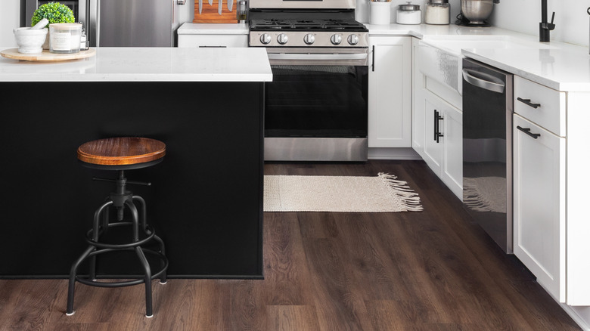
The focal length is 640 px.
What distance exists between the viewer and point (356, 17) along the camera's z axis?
16.8 ft

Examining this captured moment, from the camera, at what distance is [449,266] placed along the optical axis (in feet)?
9.04

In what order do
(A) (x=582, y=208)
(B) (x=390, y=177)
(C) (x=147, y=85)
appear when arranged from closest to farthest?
(A) (x=582, y=208) → (C) (x=147, y=85) → (B) (x=390, y=177)

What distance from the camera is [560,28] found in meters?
3.55

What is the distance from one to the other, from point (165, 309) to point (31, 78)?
0.94 m

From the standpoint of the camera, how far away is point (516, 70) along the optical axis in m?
2.45

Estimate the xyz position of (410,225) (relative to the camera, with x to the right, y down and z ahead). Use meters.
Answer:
(0.59, 0.31, 3.30)

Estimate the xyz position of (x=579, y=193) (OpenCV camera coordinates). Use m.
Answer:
(0.92, 0.09, 2.09)

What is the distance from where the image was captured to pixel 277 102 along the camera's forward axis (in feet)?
14.7

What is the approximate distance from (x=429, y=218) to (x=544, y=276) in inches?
44.1

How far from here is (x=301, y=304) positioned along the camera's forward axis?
7.84ft

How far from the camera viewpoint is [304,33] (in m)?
4.38

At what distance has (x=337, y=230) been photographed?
127 inches

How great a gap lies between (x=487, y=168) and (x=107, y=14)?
2.87 m

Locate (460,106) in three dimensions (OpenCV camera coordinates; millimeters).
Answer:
(849, -301, 3312)

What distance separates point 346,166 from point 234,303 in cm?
232

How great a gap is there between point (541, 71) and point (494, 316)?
2.94ft

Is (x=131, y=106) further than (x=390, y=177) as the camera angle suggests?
No

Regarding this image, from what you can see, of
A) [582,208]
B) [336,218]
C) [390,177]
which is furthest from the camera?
[390,177]

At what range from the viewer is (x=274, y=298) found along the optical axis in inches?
96.3

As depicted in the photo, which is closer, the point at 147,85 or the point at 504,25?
the point at 147,85

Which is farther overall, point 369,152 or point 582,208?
point 369,152

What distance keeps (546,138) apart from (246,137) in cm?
111
